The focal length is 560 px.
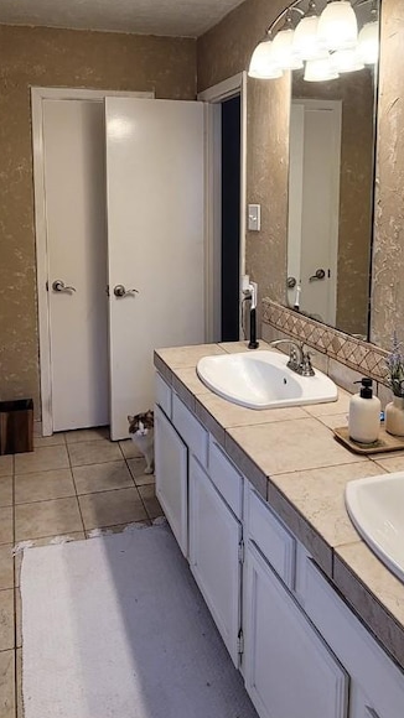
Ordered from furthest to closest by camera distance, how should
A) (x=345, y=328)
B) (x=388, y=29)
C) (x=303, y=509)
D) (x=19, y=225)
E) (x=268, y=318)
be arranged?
(x=19, y=225) → (x=268, y=318) → (x=345, y=328) → (x=388, y=29) → (x=303, y=509)

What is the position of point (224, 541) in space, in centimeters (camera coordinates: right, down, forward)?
(6, 51, 181)

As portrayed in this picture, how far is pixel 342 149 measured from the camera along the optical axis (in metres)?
1.85

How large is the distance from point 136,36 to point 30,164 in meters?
0.98

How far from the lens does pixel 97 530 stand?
2633 mm

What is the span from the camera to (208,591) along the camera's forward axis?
202 centimetres

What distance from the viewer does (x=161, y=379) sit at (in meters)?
2.38

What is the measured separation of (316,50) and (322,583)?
1.57m

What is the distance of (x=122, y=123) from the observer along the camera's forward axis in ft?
9.37

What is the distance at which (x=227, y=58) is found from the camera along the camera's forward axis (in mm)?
2664

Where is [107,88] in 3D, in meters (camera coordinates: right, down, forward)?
(-0.55, -1.58, 3.01)

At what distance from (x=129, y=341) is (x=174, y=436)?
41.8 inches

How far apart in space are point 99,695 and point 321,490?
1.04 meters

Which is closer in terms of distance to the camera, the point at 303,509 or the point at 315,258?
the point at 303,509

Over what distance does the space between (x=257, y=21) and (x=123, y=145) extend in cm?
98

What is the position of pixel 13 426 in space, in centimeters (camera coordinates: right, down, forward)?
(-105, 34, 324)

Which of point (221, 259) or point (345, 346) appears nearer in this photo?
point (345, 346)

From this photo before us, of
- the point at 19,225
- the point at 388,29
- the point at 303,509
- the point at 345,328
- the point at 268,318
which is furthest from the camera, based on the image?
the point at 19,225

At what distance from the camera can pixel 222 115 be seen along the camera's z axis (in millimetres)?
3156

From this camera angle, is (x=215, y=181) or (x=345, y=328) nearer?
(x=345, y=328)

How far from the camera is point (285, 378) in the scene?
2089 mm

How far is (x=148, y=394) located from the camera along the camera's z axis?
3.36 meters

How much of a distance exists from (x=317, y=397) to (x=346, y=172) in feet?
2.47
